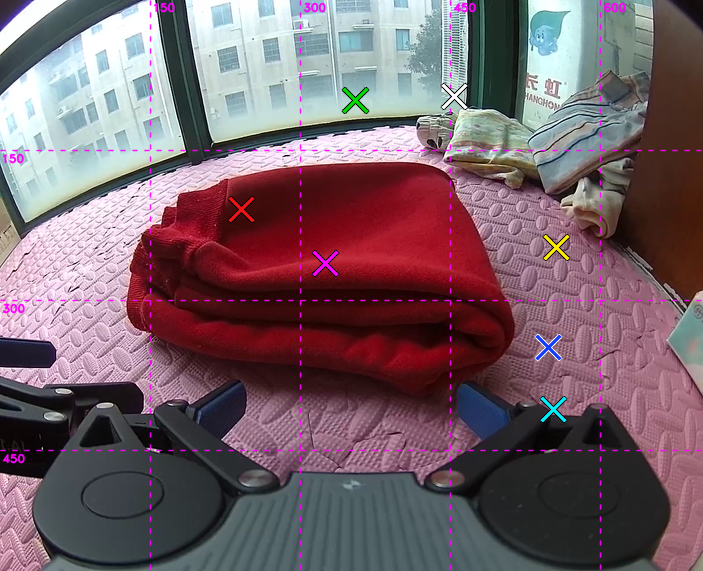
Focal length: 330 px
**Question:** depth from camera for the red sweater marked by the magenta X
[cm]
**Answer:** 17.2 centimetres

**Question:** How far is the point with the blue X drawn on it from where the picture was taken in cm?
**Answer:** 18.2 centimetres

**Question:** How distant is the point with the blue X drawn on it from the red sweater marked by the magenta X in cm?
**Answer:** 15.0 centimetres

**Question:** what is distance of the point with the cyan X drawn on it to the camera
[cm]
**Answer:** 15.2 centimetres

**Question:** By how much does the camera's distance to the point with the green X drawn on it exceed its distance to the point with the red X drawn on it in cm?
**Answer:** 36.8 centimetres

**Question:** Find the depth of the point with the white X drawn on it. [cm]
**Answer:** 59.4 centimetres

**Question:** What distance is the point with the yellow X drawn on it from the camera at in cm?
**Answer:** 26.0 centimetres

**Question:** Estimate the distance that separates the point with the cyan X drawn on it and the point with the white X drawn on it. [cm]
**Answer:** 69.0 centimetres

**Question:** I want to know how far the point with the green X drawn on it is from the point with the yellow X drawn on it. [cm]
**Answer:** 51.6 centimetres

